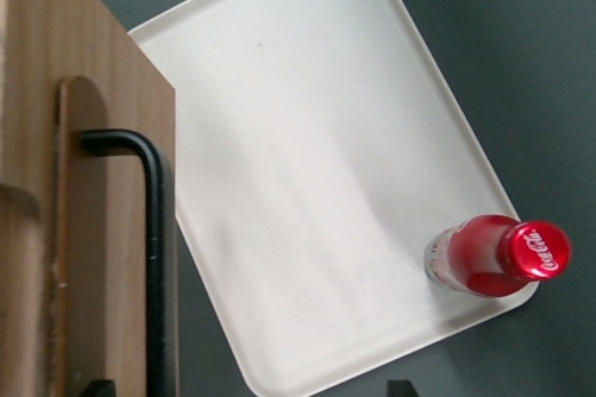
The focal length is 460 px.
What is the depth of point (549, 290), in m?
0.383
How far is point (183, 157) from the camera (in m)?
0.439
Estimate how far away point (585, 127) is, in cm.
38.6
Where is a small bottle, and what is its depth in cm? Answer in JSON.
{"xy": [488, 257], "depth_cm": 24.8}
